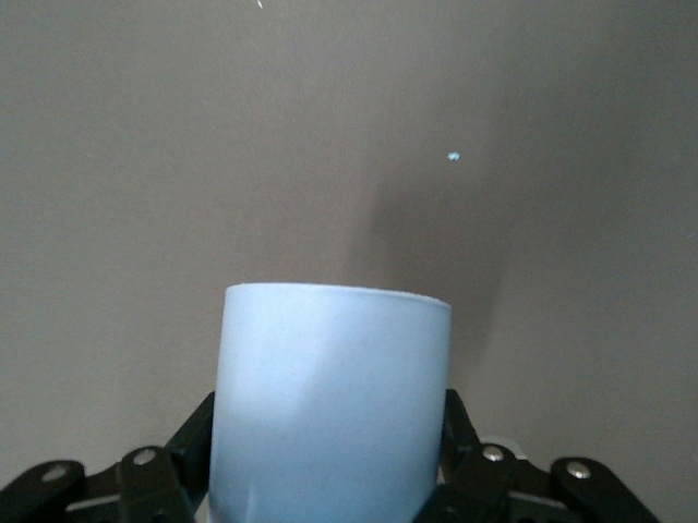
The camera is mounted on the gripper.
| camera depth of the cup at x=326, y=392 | 10.2 centimeters |
